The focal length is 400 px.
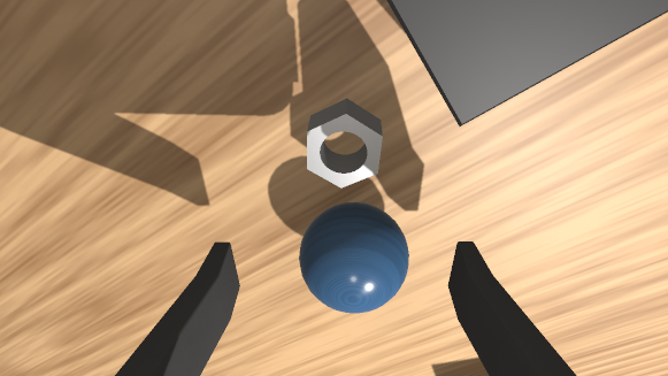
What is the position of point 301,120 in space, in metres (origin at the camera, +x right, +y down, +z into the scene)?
(-0.012, -0.025, 0.147)

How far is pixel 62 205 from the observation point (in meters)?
0.18

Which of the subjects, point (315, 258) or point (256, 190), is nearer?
point (315, 258)

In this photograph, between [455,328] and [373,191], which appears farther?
[455,328]

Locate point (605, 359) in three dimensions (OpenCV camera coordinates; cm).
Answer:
(15.3, 9.7, 22.1)

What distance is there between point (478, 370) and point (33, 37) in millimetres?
264

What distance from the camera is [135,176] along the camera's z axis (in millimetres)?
165

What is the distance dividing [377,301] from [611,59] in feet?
0.37

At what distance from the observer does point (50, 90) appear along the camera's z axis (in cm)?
14.5

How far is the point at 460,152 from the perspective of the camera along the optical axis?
0.497 feet

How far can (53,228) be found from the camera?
7.24 inches

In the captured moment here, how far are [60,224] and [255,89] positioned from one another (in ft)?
0.39

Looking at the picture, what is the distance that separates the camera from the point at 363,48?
13.2 cm

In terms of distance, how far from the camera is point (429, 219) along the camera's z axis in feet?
0.56

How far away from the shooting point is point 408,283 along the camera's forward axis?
0.635 ft

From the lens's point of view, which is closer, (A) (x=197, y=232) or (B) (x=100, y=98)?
(B) (x=100, y=98)

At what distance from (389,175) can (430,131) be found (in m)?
0.02
